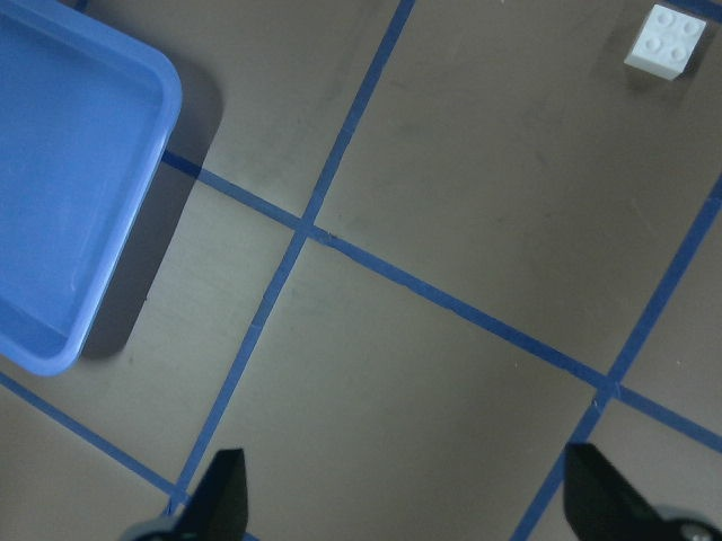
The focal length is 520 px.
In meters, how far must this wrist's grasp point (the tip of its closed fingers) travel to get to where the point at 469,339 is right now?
0.22

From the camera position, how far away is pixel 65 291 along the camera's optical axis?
43.5 centimetres

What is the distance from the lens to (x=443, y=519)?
0.38 metres

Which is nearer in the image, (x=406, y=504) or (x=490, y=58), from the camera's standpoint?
(x=490, y=58)

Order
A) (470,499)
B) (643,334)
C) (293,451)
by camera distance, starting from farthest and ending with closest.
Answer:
(293,451)
(470,499)
(643,334)

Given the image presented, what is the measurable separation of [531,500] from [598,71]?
0.29 m

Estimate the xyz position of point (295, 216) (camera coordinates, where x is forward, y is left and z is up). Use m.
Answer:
(0.391, 0.051, 0.040)

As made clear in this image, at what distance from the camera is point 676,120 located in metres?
0.33

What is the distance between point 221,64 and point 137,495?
35.4 centimetres

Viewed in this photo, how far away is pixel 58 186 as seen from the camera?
431 millimetres

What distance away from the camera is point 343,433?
0.39m

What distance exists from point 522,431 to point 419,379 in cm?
8.0

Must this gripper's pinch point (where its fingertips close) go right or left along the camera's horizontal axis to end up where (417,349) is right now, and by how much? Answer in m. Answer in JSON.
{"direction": "right", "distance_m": 0.028}

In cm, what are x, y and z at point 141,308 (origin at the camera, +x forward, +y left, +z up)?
(42.3, 17.9, -3.0)

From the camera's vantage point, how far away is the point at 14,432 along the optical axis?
45.8 centimetres

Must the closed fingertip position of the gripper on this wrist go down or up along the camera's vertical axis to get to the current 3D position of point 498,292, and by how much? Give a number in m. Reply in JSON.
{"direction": "up", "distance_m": 0.042}

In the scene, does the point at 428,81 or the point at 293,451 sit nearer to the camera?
the point at 428,81

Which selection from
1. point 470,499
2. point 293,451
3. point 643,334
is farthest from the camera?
point 293,451

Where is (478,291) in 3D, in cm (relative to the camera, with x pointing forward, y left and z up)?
(36.6, -8.1, -1.5)

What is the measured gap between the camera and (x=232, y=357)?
1.342 feet

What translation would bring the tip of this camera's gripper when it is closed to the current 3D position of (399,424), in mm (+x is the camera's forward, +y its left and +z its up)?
(224, -15, -55)

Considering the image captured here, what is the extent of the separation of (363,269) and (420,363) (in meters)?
0.08

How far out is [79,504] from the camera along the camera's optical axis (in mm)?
448

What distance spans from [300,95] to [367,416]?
0.24m

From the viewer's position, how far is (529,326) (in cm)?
36.1

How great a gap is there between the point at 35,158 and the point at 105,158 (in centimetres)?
6.7
